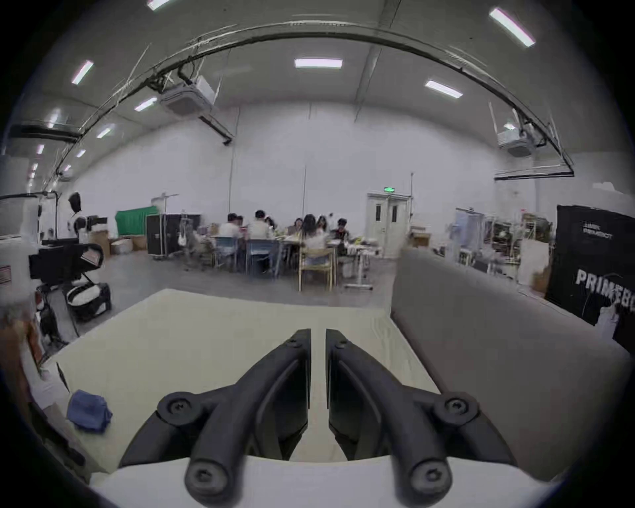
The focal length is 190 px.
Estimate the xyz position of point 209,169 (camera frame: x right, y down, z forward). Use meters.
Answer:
(-3.886, -3.056, 5.620)

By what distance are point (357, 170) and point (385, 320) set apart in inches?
218.04

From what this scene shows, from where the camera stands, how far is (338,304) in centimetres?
266.0

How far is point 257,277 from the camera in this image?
11.872ft

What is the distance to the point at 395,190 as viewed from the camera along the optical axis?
18.889 ft

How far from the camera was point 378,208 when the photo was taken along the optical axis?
593.6 cm

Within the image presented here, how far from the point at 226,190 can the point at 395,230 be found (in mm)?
5981

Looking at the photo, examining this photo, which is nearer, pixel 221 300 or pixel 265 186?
pixel 221 300

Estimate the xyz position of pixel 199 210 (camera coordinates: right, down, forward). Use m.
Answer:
(-4.252, -1.593, 5.868)

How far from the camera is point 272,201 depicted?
5834 mm

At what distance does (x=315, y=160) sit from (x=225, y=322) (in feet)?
18.858

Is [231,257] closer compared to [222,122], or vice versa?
[231,257]

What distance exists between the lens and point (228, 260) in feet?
12.326

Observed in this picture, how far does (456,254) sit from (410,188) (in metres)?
3.025

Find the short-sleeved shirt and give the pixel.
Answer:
(88, 409)

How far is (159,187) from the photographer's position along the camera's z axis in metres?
5.650

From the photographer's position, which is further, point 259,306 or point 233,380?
point 259,306

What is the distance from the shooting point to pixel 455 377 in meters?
0.486
